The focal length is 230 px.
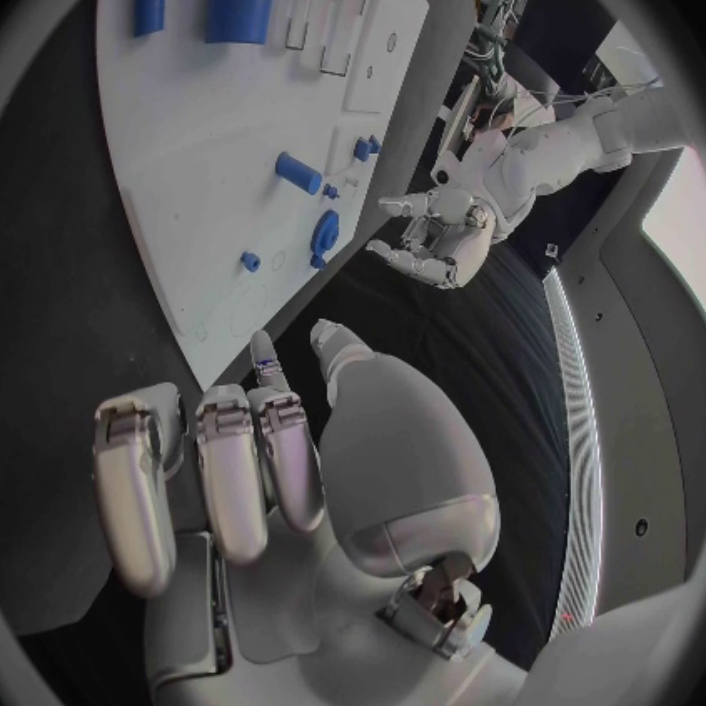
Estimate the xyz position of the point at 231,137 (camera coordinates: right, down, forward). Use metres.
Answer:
(-0.074, -0.111, 0.105)

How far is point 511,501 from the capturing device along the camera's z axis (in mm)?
781

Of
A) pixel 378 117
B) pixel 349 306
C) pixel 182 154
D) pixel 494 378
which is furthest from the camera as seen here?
pixel 494 378

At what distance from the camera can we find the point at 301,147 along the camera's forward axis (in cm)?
17.0

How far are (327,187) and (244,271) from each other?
146mm

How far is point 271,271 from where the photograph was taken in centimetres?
25.1

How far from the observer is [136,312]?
115mm

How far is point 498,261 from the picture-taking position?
77.05 inches

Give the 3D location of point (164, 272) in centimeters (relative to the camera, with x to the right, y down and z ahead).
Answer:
(-11.9, -4.3, 10.8)

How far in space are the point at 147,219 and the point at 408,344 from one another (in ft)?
2.89

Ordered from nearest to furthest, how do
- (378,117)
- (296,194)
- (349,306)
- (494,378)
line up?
(296,194), (378,117), (349,306), (494,378)

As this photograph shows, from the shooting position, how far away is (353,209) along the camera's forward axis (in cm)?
38.1

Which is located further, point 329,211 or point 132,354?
point 329,211

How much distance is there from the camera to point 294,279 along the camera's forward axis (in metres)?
0.33

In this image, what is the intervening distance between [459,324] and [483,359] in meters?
0.20

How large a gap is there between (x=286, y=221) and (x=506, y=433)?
1.17m

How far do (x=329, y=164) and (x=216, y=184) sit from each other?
161mm

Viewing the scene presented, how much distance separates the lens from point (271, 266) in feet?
0.81

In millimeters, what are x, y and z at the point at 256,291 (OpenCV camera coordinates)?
(-112, -59, 244)

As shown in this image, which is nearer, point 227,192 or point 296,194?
point 227,192

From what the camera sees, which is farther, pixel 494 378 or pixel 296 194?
pixel 494 378

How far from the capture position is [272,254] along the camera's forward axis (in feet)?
0.71

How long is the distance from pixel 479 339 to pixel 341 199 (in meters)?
1.12
